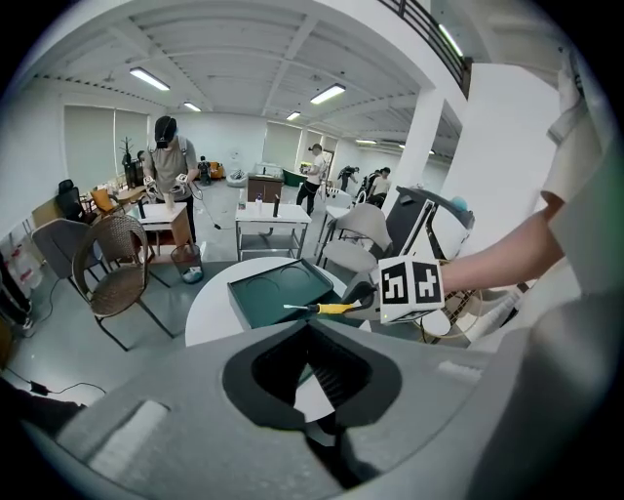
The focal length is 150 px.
depth of the screwdriver at <327, 309> (m) = 0.29
farther target (the spot at pixel <346, 251>, the spot at pixel <259, 236>) = spot at pixel <259, 236>
measured distance the spot at pixel <238, 165> to the screwdriver at <327, 309> (m) = 6.66
